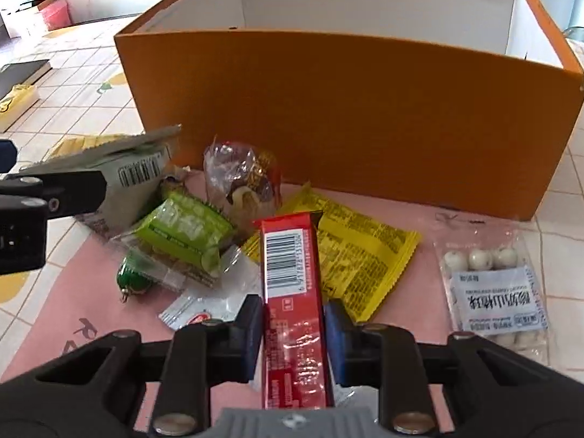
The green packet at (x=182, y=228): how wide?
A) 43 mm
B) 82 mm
A) 43 mm
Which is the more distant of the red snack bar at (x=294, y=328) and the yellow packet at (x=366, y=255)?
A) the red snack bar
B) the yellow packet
B) the yellow packet
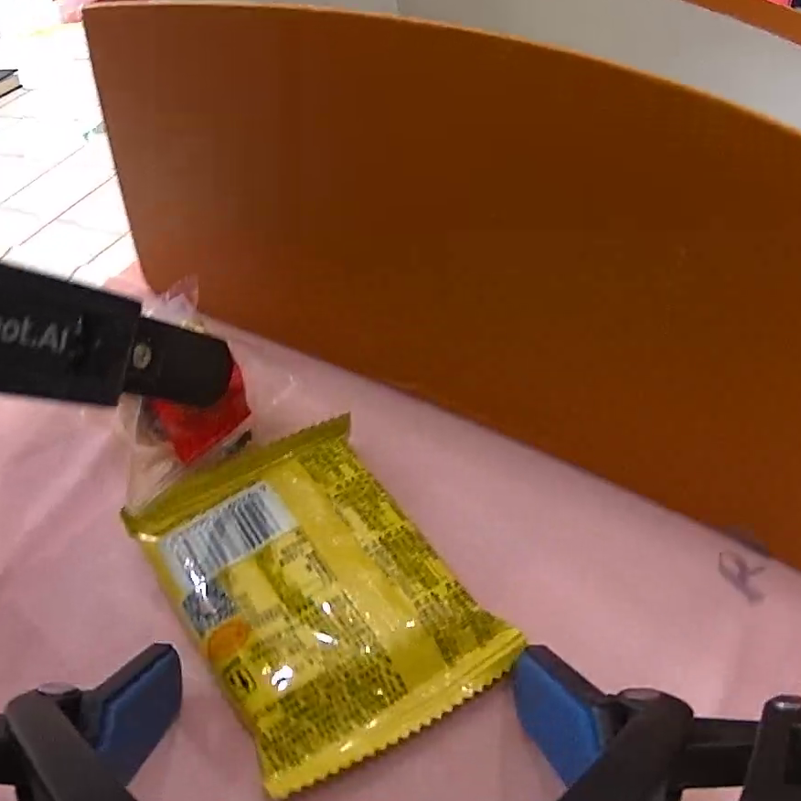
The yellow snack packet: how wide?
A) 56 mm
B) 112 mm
A) 56 mm
